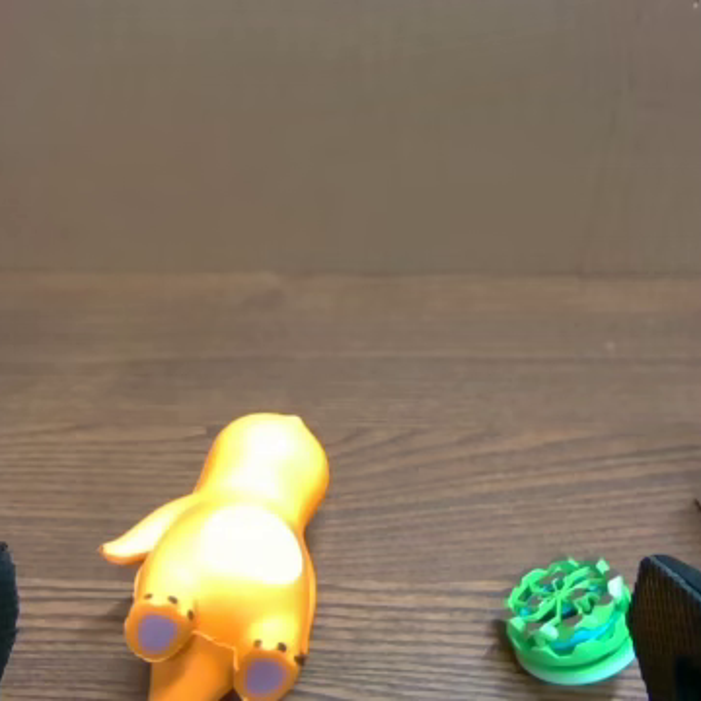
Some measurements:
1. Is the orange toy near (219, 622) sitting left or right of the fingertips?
That's left.
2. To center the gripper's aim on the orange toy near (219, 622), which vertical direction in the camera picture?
Down.
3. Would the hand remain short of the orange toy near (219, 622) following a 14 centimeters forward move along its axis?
No
